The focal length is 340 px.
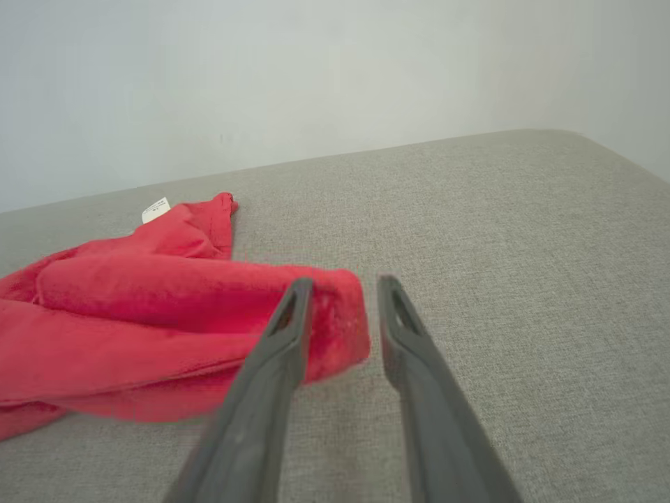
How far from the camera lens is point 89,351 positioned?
0.154 meters

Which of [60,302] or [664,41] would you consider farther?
[664,41]

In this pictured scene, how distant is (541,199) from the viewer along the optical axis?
0.270 metres

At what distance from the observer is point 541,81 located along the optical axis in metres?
0.542

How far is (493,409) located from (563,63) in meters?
0.603

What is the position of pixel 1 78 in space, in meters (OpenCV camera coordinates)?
(-0.534, -0.276, 0.572)

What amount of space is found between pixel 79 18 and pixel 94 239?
0.428 metres

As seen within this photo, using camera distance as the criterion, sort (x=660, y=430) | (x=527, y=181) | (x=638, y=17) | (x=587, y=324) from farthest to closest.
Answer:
1. (x=638, y=17)
2. (x=527, y=181)
3. (x=587, y=324)
4. (x=660, y=430)

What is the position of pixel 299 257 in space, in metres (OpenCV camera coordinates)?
(-0.026, 0.004, 0.253)

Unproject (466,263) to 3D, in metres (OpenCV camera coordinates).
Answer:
(0.087, 0.008, 0.220)

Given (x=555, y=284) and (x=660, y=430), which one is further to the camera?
(x=555, y=284)

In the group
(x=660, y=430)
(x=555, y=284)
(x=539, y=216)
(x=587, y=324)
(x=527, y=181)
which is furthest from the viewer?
(x=527, y=181)

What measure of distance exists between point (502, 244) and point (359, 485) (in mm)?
176

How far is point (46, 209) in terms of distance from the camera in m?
0.434

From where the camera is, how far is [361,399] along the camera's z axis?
0.532 feet

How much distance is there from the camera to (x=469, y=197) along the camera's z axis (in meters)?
0.285

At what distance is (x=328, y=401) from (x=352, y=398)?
1.2cm

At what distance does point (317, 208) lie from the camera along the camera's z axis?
1.014ft

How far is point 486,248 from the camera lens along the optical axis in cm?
22.9

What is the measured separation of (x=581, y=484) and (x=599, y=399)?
0.041m

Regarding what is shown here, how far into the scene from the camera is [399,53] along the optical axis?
53.5cm

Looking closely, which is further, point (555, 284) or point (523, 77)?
point (523, 77)
